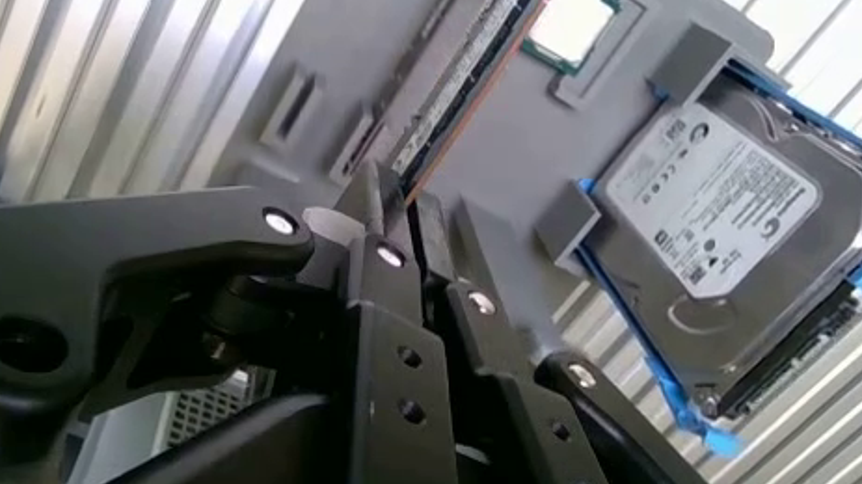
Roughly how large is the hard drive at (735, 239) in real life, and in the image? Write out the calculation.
Real size ≈ 10.3 cm
Endpoints: (646, 342), (829, 131)
Apparent size = sqrt((829 - 646)^2 + (342 - 131)^2) = 279 px
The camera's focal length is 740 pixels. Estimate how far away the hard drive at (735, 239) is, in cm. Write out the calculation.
Depth = focal length * real size / apparent size = 740 * 10.3 / 279 = 27.3 cm
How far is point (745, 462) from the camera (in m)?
0.50
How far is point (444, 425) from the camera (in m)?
0.08
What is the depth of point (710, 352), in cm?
26.7
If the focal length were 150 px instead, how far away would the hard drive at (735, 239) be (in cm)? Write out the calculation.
Depth = focal length * real size / apparent size = 150 * 10.3 / 279 = 5.5 cm
